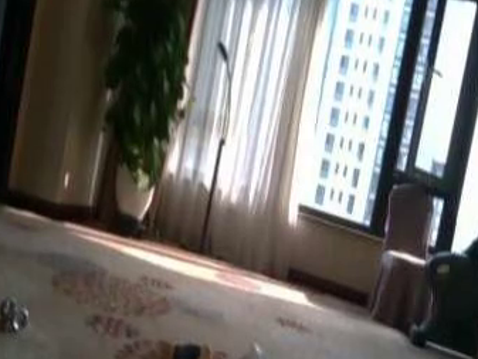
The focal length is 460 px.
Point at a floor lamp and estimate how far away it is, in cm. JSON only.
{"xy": [223, 51], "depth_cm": 398.4}
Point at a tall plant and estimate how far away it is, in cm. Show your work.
Position in the image: (145, 70)
Endpoints: (106, 85), (184, 83)
Size in the image = √((184 - 106)² + (85 - 83)²) = 78 px
Real size ≈ 61.0 cm
Distance from the camera = focal length · real size / size in the image = 460 · 61.0 / 78 = 359.7 cm
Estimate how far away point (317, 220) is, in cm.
412.4
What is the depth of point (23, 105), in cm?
350.8
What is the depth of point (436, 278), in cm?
318.9
